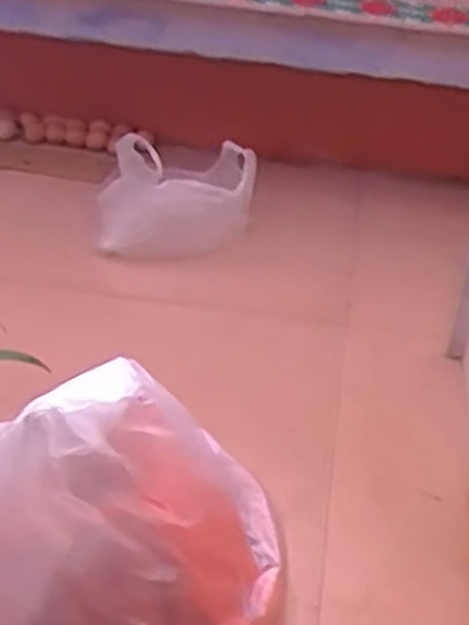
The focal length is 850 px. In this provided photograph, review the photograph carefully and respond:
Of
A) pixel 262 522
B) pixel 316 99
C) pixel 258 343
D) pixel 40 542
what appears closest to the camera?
pixel 40 542

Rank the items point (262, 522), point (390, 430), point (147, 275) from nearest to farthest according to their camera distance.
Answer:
point (262, 522) < point (390, 430) < point (147, 275)

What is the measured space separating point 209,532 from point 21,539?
5.53 inches

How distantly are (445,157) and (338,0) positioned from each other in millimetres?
689

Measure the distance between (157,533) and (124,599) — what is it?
54 millimetres

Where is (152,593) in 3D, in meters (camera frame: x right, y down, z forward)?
(-0.062, 0.214, 0.632)

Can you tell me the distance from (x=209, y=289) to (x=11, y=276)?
0.368 m

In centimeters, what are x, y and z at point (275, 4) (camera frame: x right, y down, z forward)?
(7.7, -55.9, 160.6)

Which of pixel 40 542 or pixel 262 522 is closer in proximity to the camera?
pixel 40 542

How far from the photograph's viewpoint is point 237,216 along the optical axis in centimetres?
162.9

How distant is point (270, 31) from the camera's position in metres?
1.737

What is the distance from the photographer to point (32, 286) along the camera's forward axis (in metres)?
1.610

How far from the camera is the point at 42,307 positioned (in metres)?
1.576

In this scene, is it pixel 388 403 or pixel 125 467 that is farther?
pixel 388 403

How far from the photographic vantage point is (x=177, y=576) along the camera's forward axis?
0.638 m

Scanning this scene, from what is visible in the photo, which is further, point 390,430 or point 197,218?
point 197,218

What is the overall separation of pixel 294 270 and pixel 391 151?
0.706 m

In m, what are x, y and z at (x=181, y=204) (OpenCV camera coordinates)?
(-0.095, -0.193, 1.569)

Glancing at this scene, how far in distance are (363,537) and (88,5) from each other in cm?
124.9

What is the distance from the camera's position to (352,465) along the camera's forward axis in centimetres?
121.4

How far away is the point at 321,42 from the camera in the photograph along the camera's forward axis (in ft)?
5.760

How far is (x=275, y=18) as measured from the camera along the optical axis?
166.5 cm

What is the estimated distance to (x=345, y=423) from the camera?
4.268 ft
